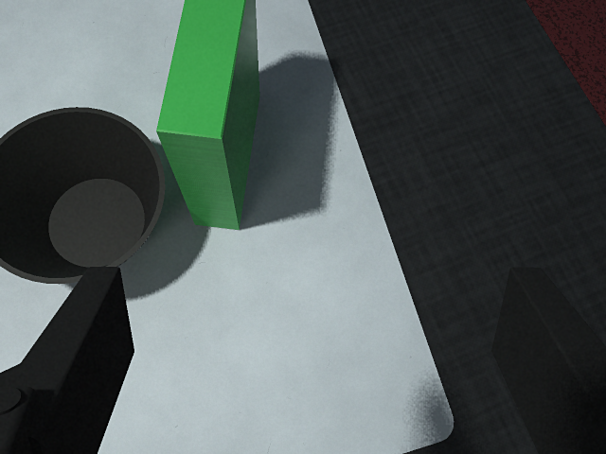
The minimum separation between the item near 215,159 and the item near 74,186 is 10 mm.
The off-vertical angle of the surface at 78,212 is 90 deg.
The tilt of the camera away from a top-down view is 19 deg.
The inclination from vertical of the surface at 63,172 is 21 deg.
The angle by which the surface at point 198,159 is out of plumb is 0 deg.
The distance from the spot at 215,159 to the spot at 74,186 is 156 mm.
